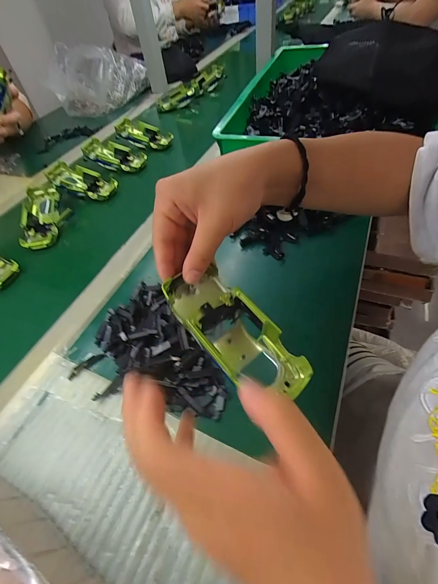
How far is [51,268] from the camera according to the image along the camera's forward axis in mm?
503

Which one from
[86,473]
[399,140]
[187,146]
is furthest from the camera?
[187,146]

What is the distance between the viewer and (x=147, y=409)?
13.5cm

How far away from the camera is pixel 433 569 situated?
0.152m

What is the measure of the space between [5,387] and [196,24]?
1589mm

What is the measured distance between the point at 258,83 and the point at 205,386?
2.201ft

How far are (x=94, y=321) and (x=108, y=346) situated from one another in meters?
0.052

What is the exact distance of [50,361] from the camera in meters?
0.327

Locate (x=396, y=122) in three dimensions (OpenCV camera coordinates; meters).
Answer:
(0.315, -0.300, 0.502)

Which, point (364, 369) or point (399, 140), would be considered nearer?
point (399, 140)

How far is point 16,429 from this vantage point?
28.1cm

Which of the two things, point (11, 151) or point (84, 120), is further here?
point (84, 120)

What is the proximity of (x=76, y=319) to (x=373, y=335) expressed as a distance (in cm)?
67.1

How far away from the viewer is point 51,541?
0.677 ft

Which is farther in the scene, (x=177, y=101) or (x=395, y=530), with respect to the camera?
(x=177, y=101)

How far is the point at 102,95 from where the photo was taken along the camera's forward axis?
799 millimetres

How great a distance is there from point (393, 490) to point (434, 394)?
0.246 ft

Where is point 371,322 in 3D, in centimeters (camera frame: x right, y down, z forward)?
(53.9, 10.9, 100.2)

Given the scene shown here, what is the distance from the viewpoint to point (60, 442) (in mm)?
269

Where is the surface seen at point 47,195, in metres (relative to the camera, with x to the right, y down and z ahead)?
(-0.314, -0.176, 0.521)

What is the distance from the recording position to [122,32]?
1.139m

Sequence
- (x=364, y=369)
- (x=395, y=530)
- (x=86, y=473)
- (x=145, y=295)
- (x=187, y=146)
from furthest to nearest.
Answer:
(x=187, y=146) → (x=364, y=369) → (x=145, y=295) → (x=86, y=473) → (x=395, y=530)

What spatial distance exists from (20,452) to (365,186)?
0.417 meters
